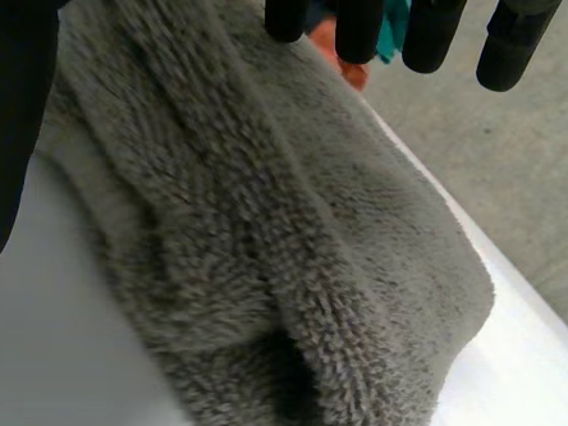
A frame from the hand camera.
Point (471,22) appears at a camera distance of 79.7 cm.
From where the picture was taken, point (548,325) is about 54.4 cm away.
The depth of point (545,361) is 39.4 cm.
